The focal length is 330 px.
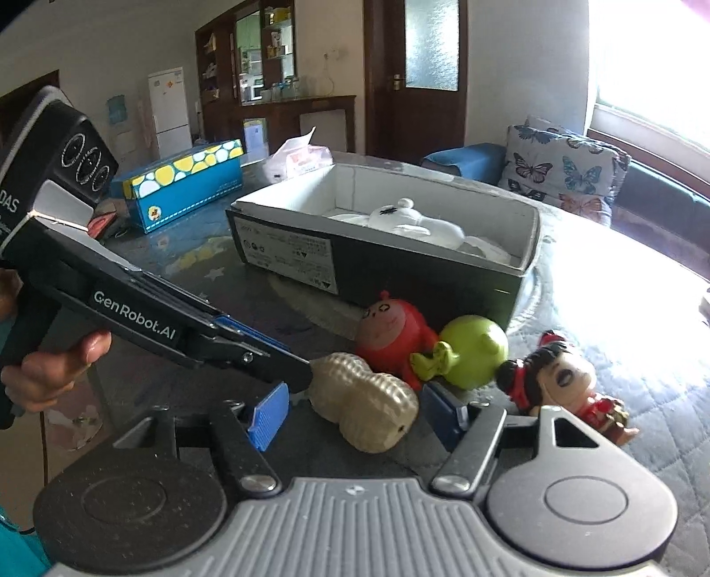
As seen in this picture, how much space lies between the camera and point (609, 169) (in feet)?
3.51

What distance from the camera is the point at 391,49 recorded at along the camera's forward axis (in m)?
1.98

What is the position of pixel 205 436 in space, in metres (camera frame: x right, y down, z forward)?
(-0.043, 0.037, 0.084)

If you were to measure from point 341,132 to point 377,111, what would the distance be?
0.36m

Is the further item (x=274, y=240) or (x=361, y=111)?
(x=361, y=111)

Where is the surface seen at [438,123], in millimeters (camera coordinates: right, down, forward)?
(607, -1320, 2047)

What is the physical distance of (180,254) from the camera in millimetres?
375

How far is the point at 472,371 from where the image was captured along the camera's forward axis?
18.3 cm

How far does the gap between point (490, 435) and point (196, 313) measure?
4.15 inches

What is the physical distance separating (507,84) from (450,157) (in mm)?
858

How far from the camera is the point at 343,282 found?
0.27 metres

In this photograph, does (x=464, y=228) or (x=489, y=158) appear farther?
(x=489, y=158)

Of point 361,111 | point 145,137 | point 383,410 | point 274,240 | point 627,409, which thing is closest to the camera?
point 383,410

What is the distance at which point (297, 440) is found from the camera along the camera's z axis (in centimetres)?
18.5

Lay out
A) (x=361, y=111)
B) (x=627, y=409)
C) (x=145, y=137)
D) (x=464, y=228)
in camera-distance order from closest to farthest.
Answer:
(x=627, y=409), (x=464, y=228), (x=361, y=111), (x=145, y=137)

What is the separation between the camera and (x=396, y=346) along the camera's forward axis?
190mm

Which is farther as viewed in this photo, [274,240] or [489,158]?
[489,158]

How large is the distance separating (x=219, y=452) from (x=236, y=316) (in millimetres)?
223

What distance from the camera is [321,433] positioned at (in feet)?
0.62

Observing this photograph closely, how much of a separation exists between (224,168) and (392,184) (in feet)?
1.02

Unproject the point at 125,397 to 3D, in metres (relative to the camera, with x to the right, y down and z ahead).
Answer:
(-0.177, 0.069, 0.204)

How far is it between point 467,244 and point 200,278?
0.28 m

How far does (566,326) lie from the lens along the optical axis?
0.840 ft
